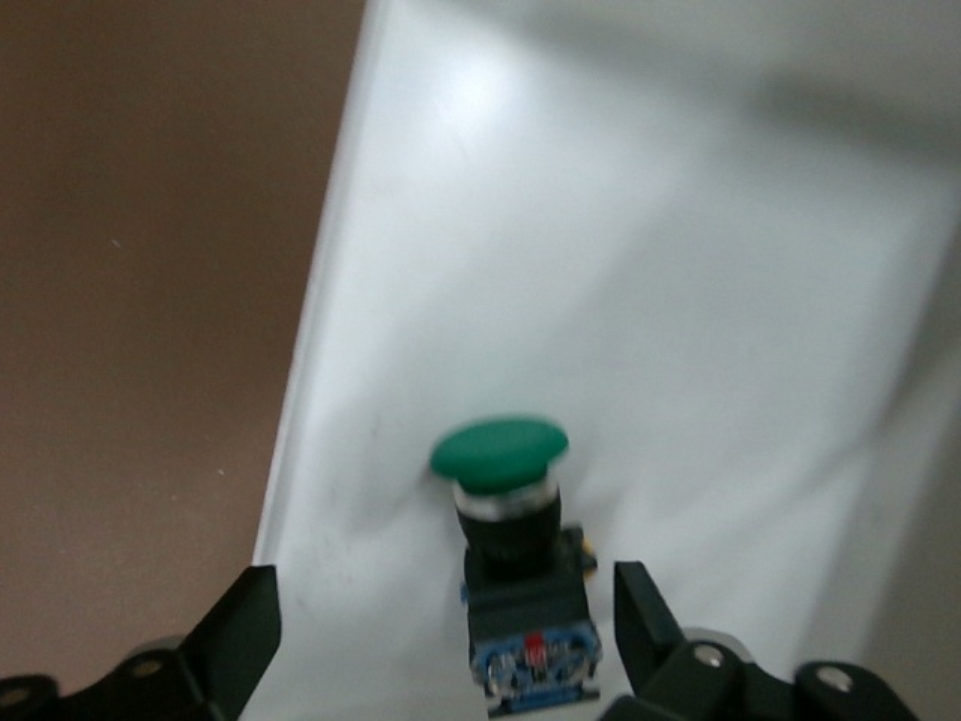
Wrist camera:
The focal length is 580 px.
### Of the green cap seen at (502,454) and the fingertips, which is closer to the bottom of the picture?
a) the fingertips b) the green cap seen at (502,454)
a

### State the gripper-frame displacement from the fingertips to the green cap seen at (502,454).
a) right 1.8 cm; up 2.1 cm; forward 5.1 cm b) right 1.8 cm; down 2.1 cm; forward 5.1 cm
a

